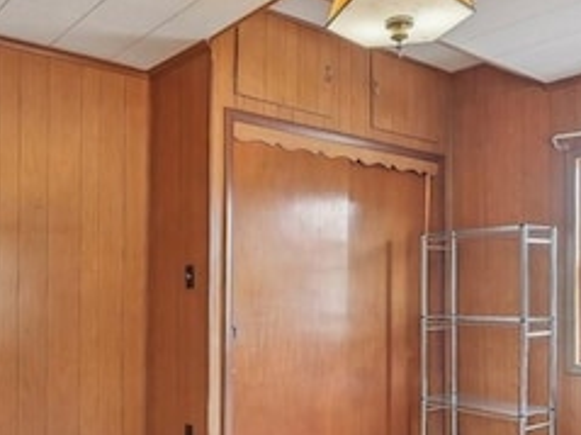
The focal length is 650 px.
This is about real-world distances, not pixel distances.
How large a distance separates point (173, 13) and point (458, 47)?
4.84 ft

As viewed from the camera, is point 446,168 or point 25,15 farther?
point 446,168

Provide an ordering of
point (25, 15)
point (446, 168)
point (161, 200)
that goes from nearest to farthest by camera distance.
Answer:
point (25, 15), point (161, 200), point (446, 168)

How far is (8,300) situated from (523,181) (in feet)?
9.90

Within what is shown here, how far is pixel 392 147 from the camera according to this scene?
162 inches

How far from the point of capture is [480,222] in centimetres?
426

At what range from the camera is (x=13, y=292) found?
312 cm

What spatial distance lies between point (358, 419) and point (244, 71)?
206 centimetres

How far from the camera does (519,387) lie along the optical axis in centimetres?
385

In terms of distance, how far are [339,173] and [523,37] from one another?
116 centimetres

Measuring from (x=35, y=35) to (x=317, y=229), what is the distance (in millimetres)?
1723

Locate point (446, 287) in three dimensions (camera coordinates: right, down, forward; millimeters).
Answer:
(1020, 488, 4347)

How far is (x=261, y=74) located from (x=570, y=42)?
1552 millimetres

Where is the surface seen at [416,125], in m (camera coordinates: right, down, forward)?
(0.78, -0.55, 4.27)

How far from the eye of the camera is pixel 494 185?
4.23 meters

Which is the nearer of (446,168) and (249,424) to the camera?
(249,424)

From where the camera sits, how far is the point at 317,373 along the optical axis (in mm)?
3583

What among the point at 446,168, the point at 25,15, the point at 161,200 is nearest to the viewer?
the point at 25,15

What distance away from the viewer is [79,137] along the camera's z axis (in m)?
3.40

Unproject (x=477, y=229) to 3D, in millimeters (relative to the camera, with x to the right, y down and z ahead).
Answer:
(1118, 97, 4013)

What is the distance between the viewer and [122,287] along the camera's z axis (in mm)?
3498

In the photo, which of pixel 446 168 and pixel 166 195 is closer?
pixel 166 195

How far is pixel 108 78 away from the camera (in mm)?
3529
